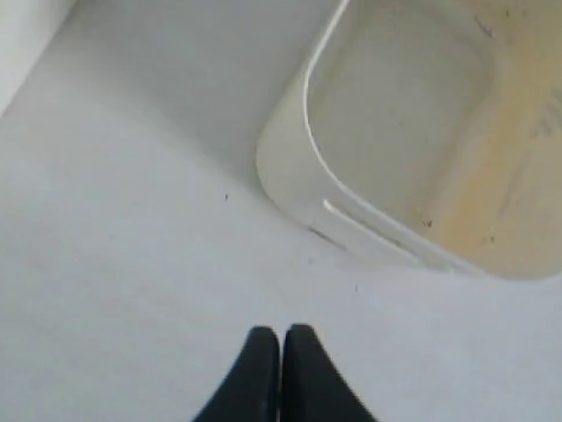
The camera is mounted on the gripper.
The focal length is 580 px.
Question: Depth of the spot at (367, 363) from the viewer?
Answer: 419 millimeters

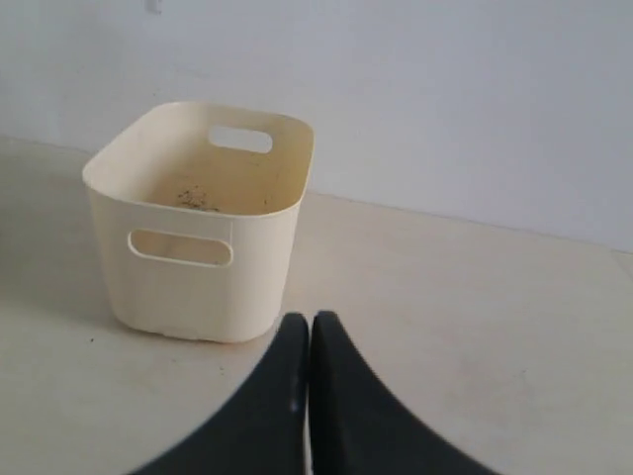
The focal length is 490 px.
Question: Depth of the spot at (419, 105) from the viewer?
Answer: 635 millimeters

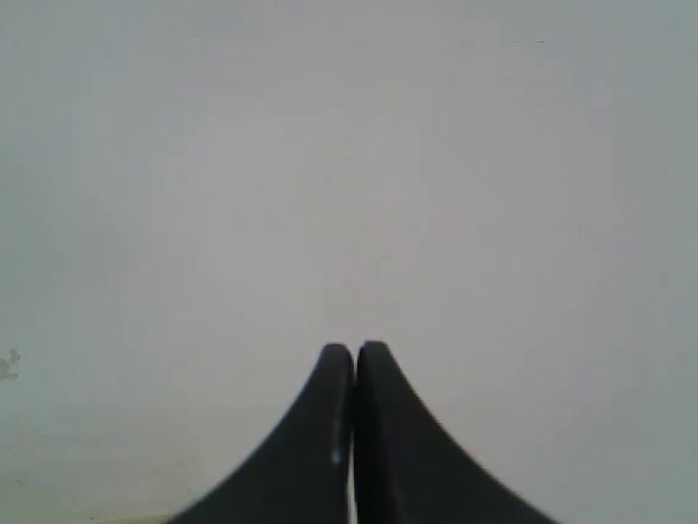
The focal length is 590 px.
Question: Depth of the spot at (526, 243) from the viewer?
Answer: 514 millimeters

